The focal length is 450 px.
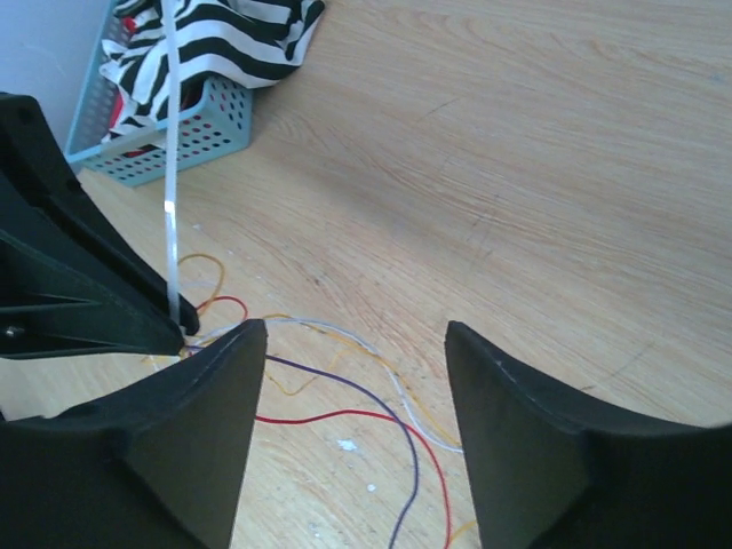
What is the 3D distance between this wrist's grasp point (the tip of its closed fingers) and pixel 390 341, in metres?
0.21

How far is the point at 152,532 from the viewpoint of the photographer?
0.237 feet

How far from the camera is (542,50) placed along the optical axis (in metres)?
0.39

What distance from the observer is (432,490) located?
0.999ft

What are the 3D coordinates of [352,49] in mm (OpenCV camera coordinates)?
(-17, -252, 495)

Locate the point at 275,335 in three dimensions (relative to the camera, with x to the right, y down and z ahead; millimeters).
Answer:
(-84, 53, 405)

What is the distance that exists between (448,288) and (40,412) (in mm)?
485

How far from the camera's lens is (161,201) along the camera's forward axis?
1.788ft

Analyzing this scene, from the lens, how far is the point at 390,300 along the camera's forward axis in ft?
1.21

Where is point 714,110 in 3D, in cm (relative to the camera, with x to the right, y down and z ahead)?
(24.2, -11.7, 31.1)

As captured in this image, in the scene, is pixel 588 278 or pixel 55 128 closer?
pixel 588 278

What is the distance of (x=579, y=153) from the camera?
0.34m

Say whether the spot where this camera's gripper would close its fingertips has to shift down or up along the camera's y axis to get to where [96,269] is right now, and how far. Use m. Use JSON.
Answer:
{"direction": "up", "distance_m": 0.021}

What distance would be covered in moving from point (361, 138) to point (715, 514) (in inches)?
17.07

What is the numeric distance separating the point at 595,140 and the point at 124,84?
1.665ft

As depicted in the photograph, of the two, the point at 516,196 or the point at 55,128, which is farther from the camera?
the point at 55,128

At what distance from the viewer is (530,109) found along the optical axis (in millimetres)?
374

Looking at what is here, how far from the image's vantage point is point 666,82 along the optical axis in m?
0.33

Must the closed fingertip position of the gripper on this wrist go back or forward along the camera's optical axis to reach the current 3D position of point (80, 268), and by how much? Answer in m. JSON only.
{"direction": "forward", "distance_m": 0.029}

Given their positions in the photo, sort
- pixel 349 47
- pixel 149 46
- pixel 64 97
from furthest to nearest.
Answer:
1. pixel 64 97
2. pixel 149 46
3. pixel 349 47

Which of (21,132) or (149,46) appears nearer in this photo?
(21,132)

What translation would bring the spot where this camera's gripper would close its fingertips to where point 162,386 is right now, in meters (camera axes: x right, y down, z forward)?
(-0.034, 0.003, -0.062)

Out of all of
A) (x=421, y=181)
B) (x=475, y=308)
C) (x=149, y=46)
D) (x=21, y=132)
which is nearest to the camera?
(x=21, y=132)

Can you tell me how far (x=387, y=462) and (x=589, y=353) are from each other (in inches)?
6.26

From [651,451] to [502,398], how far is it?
0.150 feet

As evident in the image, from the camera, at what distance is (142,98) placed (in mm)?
516

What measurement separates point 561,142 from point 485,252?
0.350 ft
